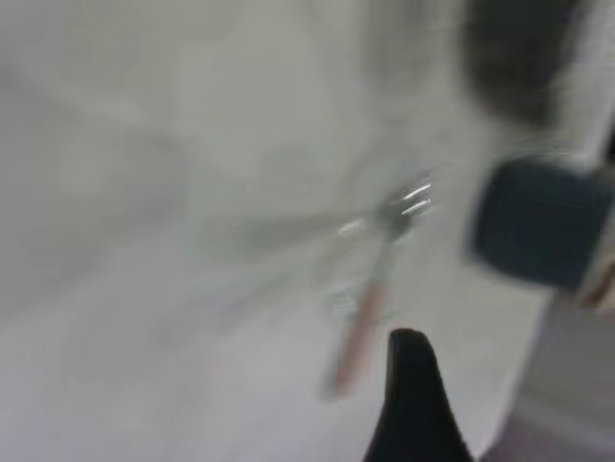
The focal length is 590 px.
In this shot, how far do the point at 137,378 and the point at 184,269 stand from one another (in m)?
0.041

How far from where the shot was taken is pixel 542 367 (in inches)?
64.81

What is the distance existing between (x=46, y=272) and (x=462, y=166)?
31.0 centimetres

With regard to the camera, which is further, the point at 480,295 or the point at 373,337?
the point at 480,295

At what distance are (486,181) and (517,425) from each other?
1.467 metres

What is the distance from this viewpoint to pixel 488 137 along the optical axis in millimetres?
433

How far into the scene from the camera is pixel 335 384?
350 millimetres

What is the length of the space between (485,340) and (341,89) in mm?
463

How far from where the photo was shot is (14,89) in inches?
5.39

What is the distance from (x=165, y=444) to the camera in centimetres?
23.0

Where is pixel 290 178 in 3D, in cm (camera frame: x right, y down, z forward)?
(-1.0, -2.5, 24.4)

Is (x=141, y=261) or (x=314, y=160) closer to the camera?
(x=141, y=261)

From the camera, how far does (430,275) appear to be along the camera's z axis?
1.386ft

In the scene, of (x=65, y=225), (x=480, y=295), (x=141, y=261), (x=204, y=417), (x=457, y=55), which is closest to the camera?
(x=65, y=225)

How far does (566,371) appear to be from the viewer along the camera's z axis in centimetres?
161.7

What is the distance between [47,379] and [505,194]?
328mm

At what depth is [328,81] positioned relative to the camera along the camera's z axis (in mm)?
244

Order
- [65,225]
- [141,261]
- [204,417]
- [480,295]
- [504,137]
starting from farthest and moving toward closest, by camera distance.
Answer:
[480,295]
[504,137]
[204,417]
[141,261]
[65,225]

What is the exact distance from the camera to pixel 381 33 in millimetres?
262

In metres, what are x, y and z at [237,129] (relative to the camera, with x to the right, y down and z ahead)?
(-0.027, -0.038, 0.207)

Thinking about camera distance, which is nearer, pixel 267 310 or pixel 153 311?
pixel 153 311

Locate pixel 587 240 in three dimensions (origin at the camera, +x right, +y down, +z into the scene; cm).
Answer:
(17.5, 0.1, 37.9)

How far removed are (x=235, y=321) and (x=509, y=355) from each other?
649 millimetres
